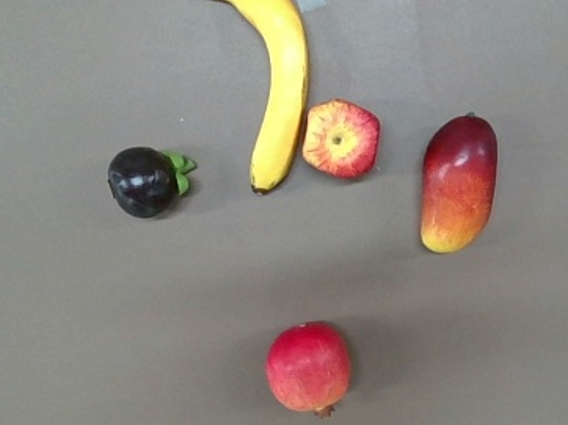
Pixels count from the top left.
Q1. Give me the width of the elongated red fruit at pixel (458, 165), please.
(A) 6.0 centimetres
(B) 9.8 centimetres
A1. (A) 6.0 centimetres

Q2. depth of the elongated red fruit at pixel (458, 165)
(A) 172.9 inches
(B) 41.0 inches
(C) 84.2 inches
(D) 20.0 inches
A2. (D) 20.0 inches

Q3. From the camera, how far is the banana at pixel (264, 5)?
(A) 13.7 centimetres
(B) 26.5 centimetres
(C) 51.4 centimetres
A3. (C) 51.4 centimetres

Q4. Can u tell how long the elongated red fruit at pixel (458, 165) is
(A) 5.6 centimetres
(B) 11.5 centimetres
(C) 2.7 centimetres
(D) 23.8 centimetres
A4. (B) 11.5 centimetres

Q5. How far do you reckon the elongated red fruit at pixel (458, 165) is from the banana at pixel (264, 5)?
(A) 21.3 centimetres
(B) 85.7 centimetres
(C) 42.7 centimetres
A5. (A) 21.3 centimetres

